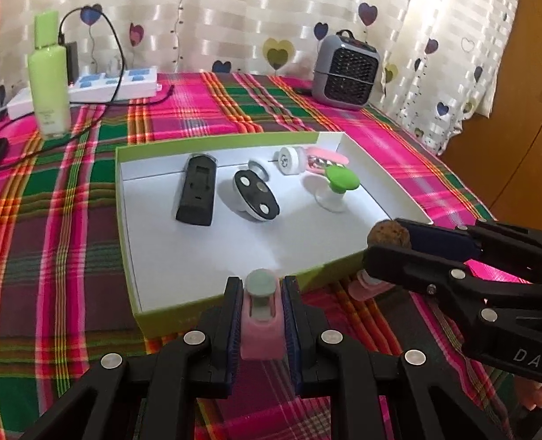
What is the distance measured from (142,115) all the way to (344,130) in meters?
0.291

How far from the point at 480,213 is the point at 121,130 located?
20.00 inches

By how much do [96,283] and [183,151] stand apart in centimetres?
13.2

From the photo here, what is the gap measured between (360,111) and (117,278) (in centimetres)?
50.3

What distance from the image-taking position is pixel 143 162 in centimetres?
21.1

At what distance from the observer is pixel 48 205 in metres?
0.176

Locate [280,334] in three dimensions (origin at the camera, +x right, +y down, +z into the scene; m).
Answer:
(0.004, 0.046, 0.103)

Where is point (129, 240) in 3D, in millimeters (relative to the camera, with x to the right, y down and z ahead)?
(-100, 15, 175)

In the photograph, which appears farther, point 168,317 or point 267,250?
point 267,250

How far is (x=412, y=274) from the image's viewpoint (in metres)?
0.107

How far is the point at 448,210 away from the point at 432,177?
0.080m

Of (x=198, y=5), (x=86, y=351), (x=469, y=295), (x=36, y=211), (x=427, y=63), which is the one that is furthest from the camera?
(x=427, y=63)

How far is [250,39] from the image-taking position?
19.04 inches

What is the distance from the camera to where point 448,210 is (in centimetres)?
30.3

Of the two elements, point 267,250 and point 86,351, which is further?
point 267,250

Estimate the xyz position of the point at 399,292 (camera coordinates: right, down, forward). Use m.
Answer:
(0.105, 0.059, 0.200)

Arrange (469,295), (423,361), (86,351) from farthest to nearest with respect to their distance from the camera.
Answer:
(86,351) > (469,295) > (423,361)

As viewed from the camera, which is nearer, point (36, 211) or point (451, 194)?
point (36, 211)

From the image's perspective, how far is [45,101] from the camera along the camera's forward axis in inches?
7.90

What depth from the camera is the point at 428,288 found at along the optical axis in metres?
0.101

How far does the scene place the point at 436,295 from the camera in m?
0.101

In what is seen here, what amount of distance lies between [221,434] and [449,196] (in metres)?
0.395

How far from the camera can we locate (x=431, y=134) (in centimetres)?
85.1
